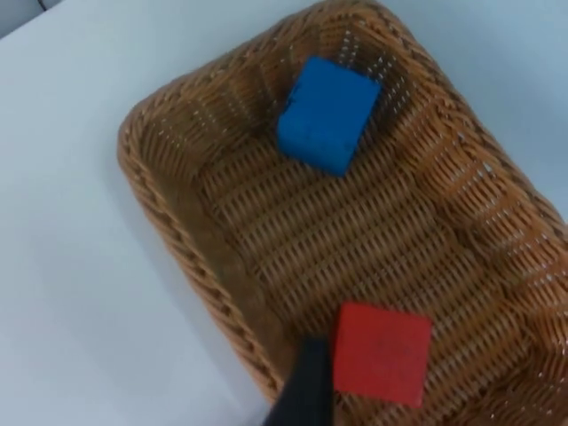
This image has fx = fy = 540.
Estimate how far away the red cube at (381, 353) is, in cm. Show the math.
Actual size ≈ 5.0 cm
Edges: (334, 344), (426, 363)
Size in the image = √((426 − 334)² + (363 − 344)²) = 94 px
Depth = focal length × actual size / size in the image = 540 × 5.0 / 94 = 28.7 cm
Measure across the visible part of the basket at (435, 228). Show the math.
Actual size ≈ 19.4 cm
Edges: (230, 339), (509, 160)
Size in the image = √((509 − 230)² + (339 − 160)²) = 331 px
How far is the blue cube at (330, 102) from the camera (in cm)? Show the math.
Actual size ≈ 6.7 cm
Edges: (305, 162), (345, 68)
Size in the image = √((345 − 305)² + (162 − 68)²) = 102 px
Depth = focal length × actual size / size in the image = 540 × 6.7 / 102 = 35.5 cm
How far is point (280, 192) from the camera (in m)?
0.374
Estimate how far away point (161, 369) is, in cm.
35.1
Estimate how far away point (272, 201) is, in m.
0.371
